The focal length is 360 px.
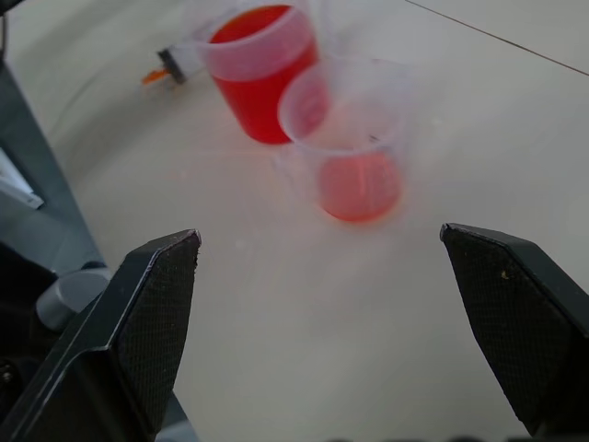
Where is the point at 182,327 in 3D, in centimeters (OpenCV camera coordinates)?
(-2.4, 2.4, 8.4)

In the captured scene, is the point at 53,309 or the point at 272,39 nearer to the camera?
the point at 272,39

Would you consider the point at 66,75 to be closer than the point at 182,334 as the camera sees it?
No

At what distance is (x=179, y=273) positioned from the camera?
3.32 inches

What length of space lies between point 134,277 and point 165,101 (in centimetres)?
36.1

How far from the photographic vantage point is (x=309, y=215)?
0.27 m

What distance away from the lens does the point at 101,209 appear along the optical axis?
0.35 metres

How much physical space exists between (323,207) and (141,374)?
21.4 centimetres

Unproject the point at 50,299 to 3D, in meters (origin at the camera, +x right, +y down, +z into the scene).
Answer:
(-0.247, 0.081, 0.376)

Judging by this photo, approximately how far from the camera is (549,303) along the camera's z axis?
62 mm

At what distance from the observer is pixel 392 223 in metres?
0.25

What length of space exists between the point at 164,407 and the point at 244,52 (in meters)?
0.22

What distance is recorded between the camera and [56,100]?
0.45 meters

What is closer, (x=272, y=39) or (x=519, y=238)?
(x=519, y=238)

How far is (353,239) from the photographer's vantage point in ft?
0.83

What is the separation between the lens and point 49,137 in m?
0.41

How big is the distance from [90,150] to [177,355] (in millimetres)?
372

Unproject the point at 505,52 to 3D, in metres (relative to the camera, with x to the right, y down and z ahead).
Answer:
(0.183, -0.143, 0.307)

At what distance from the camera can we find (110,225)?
1.104 feet

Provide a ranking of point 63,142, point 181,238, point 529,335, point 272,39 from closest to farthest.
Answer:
1. point 529,335
2. point 181,238
3. point 272,39
4. point 63,142

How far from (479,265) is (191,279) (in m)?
0.07

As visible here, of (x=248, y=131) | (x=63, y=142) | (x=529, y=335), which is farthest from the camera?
(x=63, y=142)

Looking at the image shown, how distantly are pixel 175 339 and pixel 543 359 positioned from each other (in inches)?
2.78
